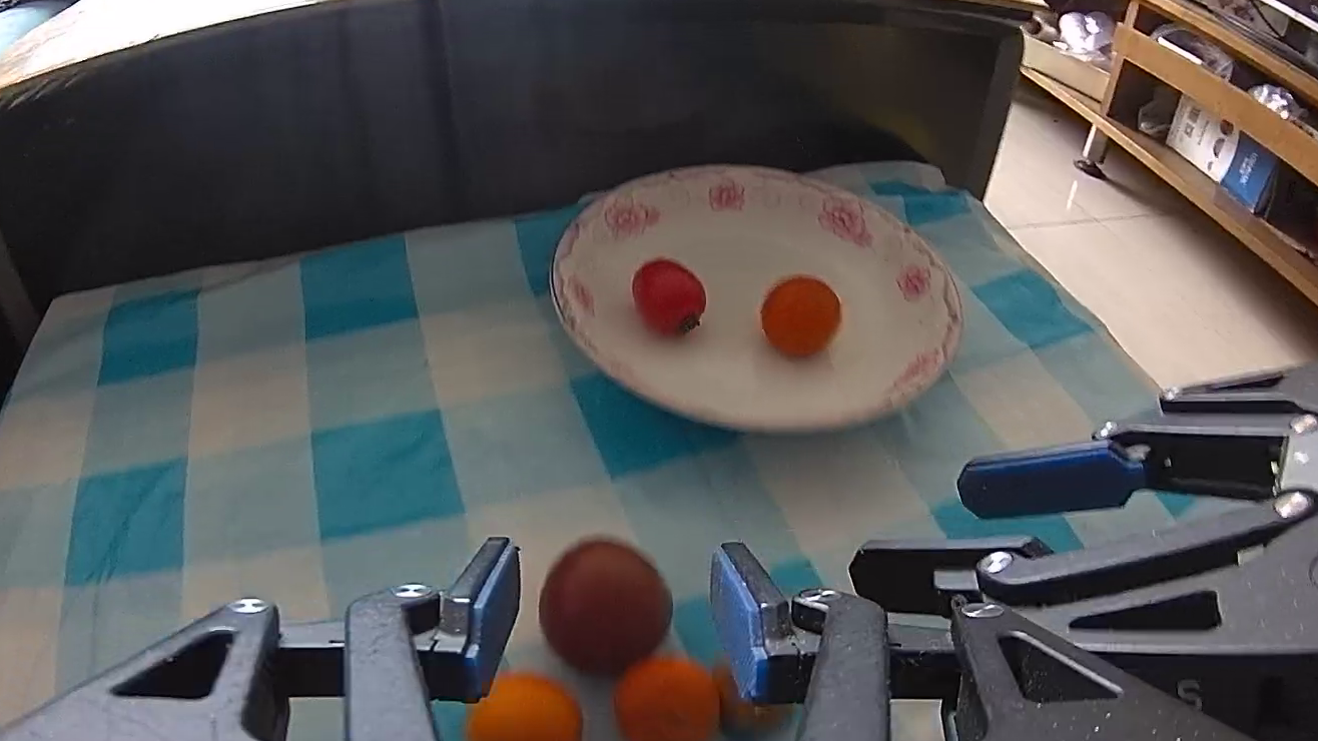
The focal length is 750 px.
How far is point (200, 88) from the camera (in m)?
0.276
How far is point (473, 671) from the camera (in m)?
0.098
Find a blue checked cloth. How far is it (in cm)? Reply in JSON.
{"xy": [311, 432], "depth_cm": 28.0}
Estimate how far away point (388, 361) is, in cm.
30.9
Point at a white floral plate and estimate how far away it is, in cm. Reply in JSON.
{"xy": [746, 228], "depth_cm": 36.4}
